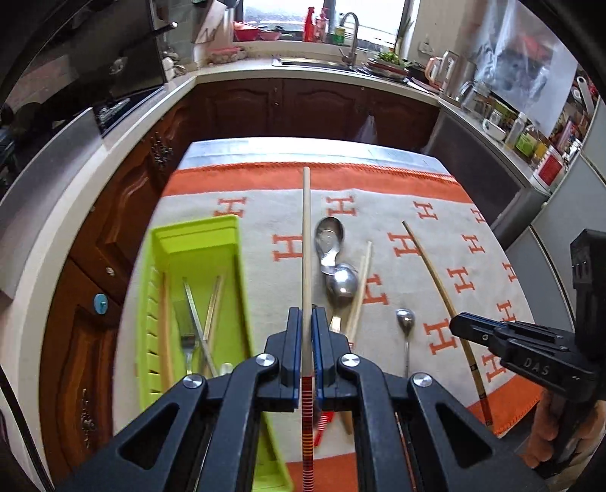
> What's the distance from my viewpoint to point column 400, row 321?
259 mm
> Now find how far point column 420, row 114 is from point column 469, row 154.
328 mm
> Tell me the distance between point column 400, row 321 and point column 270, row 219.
227 mm
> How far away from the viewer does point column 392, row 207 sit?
381 mm
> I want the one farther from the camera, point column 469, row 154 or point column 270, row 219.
point column 469, row 154
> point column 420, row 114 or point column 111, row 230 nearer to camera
point column 111, row 230
